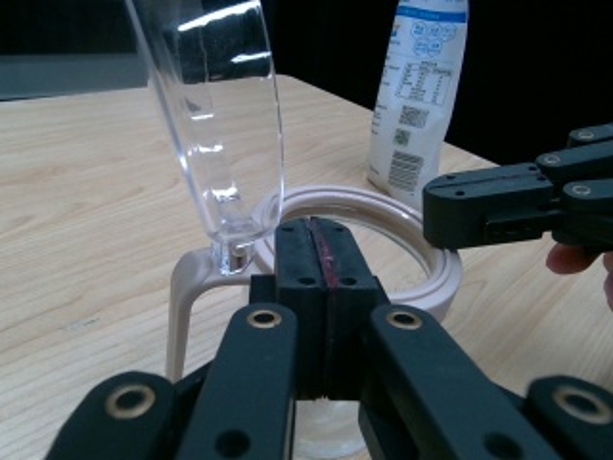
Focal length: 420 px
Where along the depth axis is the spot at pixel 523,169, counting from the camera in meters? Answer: 0.155 meters.
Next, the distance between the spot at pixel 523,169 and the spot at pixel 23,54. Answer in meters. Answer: 1.709 meters.
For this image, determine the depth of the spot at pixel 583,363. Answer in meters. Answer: 0.259 meters.
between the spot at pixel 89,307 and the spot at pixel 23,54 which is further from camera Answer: The spot at pixel 23,54.
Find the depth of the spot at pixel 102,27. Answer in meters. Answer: 1.536 meters.
